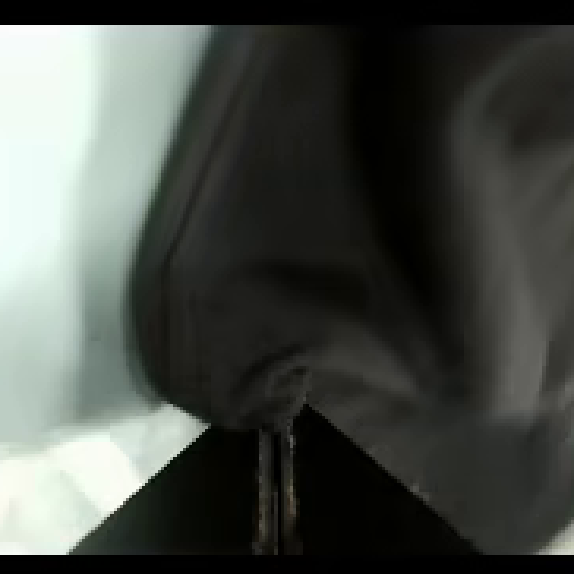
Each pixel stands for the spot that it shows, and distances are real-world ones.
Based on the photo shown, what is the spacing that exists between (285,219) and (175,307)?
0.030m

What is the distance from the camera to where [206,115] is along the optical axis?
13.3 centimetres

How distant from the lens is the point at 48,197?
0.398 ft

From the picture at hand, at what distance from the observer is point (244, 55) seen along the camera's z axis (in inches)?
5.15

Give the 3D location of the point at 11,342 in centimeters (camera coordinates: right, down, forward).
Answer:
(-4.6, 0.9, 12.7)

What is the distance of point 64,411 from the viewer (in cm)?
14.3

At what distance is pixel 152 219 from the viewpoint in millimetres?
136

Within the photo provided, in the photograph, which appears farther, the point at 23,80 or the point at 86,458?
the point at 86,458

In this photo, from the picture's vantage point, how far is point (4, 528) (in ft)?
0.481

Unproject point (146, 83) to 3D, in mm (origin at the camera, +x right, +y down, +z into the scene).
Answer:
(-22, -33, 122)

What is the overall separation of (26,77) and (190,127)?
3.1 centimetres

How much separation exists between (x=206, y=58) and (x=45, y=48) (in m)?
0.028

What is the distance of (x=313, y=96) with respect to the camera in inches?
5.72

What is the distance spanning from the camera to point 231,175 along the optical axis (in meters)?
0.142

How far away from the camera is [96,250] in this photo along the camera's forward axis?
13.0 cm

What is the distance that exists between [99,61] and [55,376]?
0.186 ft

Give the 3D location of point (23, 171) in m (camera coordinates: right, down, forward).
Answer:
(-0.040, -0.018, 0.116)

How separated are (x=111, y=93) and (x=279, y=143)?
0.120 ft
